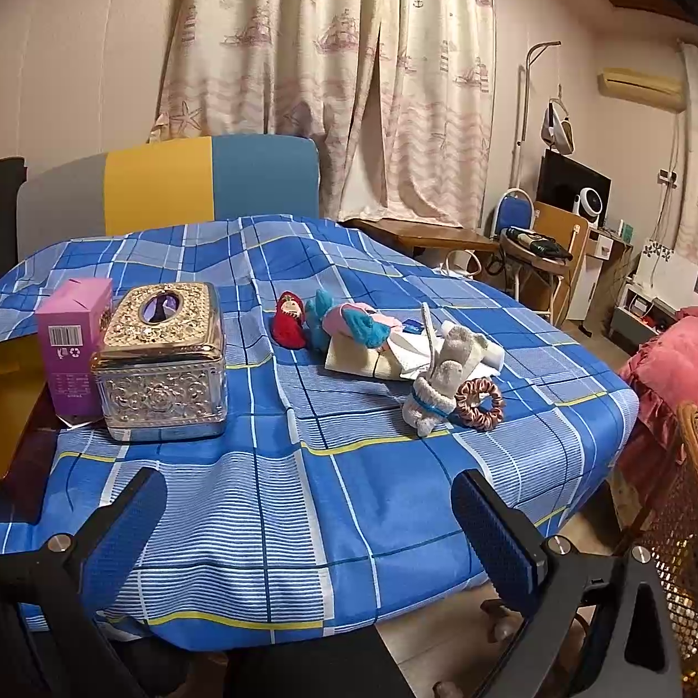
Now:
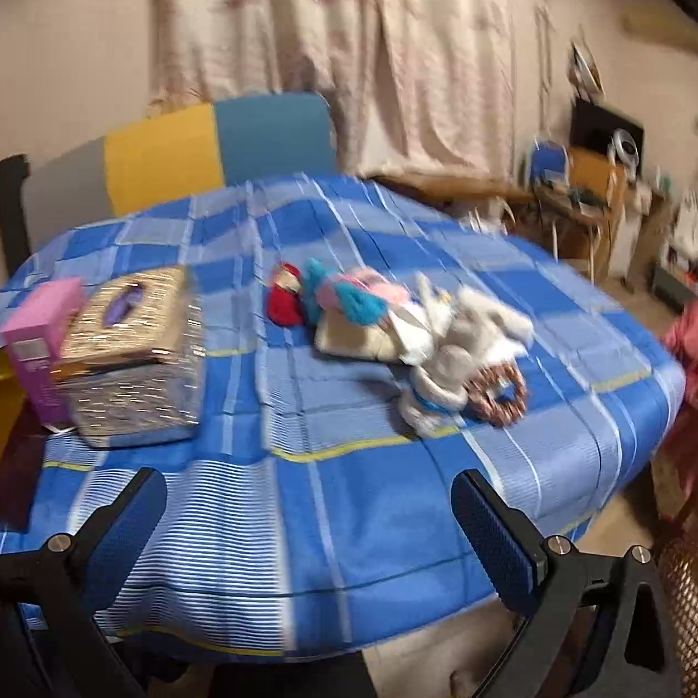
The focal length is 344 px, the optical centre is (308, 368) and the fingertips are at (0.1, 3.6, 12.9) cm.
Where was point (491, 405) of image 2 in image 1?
[474, 412]
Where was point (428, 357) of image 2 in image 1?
[427, 370]
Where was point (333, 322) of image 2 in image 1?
[338, 344]
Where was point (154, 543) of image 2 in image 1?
[196, 525]
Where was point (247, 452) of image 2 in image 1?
[274, 447]
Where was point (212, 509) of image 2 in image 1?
[248, 495]
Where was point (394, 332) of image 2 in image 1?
[391, 354]
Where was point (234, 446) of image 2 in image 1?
[259, 442]
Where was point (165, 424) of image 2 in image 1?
[196, 420]
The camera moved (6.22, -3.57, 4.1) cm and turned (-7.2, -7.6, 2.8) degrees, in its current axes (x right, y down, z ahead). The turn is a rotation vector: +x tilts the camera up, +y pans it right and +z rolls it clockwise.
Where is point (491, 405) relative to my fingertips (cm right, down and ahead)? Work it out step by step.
In image 1: (474, 412)
Lens distortion: significant, but it mostly cancels in the depth
With the camera's turn undone = (474, 412) rotated by (7.2, 7.6, -2.8) degrees = (534, 360)
Disparity in y = 360 - 405 = -45 px
Pixels from centre = 360 - 368 = -8 px
Depth = (focal length * move down - pixels from centre * move ahead) / disparity = (344 * (-3.57) - (-8) * 4.1) / (-45) = (-1228.08 - (-32.8)) / (-45) = -1195.28 / (-45) = 26.6 cm
Right of the camera: about 15.8 cm
Down from the camera: about 3.2 cm
Offset = (right, down, depth) - fingertips = (15.8, 3.2, 26.6) - (0.1, 3.6, 12.9) = (15.7, -0.4, 13.7) cm
Would the fingertips close on that exact spot? no
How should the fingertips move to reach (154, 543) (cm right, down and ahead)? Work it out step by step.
In image 1: (196, 525)
Lens distortion: too large to triangulate
Estimated depth: about 20.3 cm
Right of the camera: about -10.9 cm
Down from the camera: about 12.5 cm
Offset = (right, down, depth) - fingertips = (-10.9, 12.5, 20.3) - (0.1, 3.6, 12.9) = (-11.0, 8.9, 7.4) cm
Would the fingertips close on that exact spot? no
